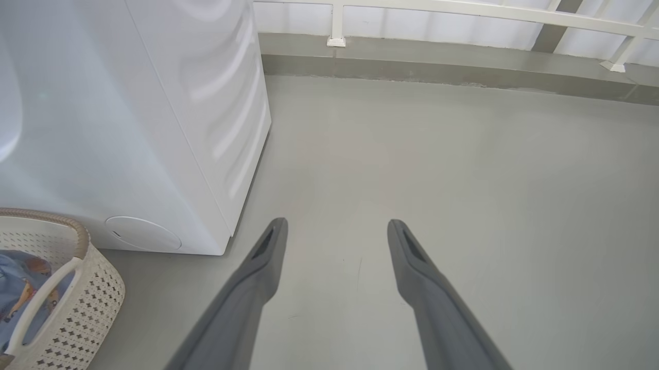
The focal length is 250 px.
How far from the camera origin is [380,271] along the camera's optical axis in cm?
41.8

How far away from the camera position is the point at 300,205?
50.8cm

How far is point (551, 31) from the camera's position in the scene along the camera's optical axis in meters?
0.93

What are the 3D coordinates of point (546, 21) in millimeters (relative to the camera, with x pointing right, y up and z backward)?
(720, 536, -803)

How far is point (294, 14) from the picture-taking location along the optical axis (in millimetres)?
900

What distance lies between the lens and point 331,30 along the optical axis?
0.91 m

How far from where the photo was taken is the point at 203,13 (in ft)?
0.98

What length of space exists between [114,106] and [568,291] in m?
0.64

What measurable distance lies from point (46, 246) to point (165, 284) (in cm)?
18.3

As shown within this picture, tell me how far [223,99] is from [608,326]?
67.0 cm

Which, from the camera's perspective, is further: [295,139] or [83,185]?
[295,139]

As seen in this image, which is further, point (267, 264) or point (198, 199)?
point (198, 199)

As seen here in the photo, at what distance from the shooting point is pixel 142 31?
207mm

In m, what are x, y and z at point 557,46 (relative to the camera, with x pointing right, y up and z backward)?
(0.901, 0.541, -0.958)

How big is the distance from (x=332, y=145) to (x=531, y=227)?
17.66 inches

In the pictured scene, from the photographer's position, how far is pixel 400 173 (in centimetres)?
57.4

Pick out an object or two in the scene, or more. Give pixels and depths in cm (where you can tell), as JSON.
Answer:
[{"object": "round cover", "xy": [142, 234], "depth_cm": 36.6}, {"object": "pale railing", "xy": [463, 8]}]

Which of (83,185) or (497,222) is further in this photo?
(497,222)
